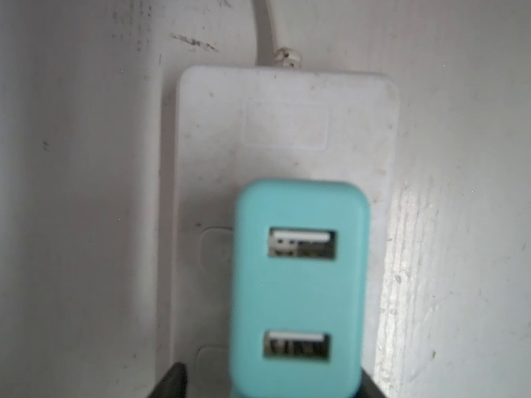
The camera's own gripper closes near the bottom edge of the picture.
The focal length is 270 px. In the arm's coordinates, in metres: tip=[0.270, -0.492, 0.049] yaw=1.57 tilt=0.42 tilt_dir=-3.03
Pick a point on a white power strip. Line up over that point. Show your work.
White power strip: pixel (280, 127)
Going straight down, the gripper lands at: (264, 330)
Offset right in the picture ~ 0.007 m
Offset up in the picture ~ 0.082 m
Picture right, in the arm's axes = (cos(yaw), sin(yaw)) = (cos(1.57), sin(1.57)) = (0.001, 1.000)
Picture up, in the arm's axes = (-sin(yaw), cos(yaw)) = (-1.000, 0.001)
Move = offset right * picture right + offset up * picture up = 0.007 * (0.001, 1.000) + 0.082 * (-1.000, 0.001) = (-0.082, 0.007) m
New position = tip + move = (0.270, -0.492) + (-0.082, 0.007) = (0.188, -0.485) m
Distance to move = sqrt((-0.082)**2 + 0.007**2) = 0.082 m
Lined up before the move (within 0.02 m)? 0.082 >= 0.02, so no
